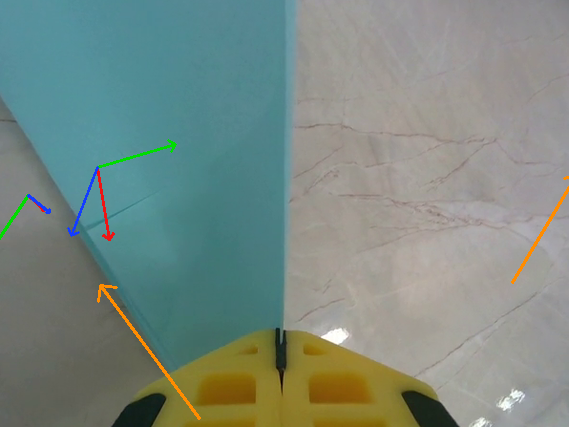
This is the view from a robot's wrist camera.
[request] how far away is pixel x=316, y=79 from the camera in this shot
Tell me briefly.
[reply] I'd say 126 mm.
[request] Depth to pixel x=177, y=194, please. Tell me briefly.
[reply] Around 102 mm.
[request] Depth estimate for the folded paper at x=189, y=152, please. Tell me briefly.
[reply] The camera is 105 mm from the folded paper at x=189, y=152.
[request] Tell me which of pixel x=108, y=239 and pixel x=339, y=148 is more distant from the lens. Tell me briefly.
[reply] That's pixel x=339, y=148.
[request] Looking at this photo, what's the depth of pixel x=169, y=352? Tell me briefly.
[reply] Estimated at 99 mm.
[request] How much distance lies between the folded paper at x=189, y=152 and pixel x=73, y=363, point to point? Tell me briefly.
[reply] 61 mm or so.
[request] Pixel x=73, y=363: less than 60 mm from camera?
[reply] no
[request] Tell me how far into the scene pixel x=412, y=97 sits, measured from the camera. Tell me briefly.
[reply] About 143 mm from the camera.
